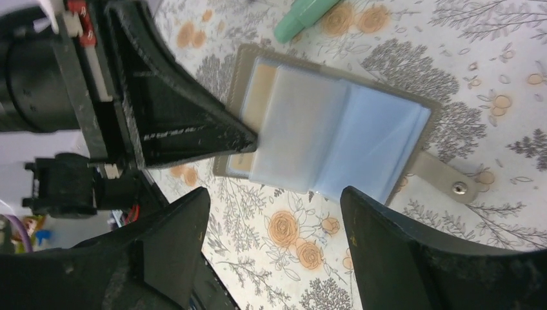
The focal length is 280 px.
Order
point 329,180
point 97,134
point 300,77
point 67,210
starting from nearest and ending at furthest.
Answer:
point 97,134 → point 300,77 → point 329,180 → point 67,210

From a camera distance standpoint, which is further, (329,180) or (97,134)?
(329,180)

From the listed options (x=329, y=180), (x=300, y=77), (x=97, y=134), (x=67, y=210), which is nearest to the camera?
(x=97, y=134)

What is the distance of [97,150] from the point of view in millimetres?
162

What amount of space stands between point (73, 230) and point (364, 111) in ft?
2.291

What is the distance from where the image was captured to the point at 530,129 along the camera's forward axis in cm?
20.2

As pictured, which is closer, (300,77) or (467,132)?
(300,77)

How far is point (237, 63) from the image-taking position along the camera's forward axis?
0.623 feet

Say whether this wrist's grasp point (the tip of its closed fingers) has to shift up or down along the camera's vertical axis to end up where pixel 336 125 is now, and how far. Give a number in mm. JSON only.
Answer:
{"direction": "up", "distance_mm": 42}

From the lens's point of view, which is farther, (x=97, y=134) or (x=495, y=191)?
(x=495, y=191)

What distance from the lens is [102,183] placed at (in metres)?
0.421

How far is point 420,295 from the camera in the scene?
6.7cm

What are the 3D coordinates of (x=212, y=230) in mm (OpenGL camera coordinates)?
(-85, -97, -373)

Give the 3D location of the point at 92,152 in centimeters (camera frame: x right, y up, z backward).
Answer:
(-10.8, 0.3, -16.2)

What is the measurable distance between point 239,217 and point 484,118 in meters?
0.269

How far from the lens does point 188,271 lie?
0.114m

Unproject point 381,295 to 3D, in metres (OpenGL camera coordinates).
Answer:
(0.035, -0.046, -0.093)

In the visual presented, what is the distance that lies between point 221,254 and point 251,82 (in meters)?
0.247

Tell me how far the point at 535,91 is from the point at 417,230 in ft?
0.665

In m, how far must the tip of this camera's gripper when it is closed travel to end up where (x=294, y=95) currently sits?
0.080

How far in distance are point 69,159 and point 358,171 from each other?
0.392m

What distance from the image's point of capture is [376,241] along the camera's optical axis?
96 millimetres

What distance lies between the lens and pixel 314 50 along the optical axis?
0.317 m

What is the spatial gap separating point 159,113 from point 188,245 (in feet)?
0.339

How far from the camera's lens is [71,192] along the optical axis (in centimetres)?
37.3

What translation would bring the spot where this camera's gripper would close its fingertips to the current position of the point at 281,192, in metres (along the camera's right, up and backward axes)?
(0.007, -0.021, -0.169)

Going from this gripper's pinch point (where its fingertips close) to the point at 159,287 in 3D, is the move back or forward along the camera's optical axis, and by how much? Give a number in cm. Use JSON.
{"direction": "back", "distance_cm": 6.3}
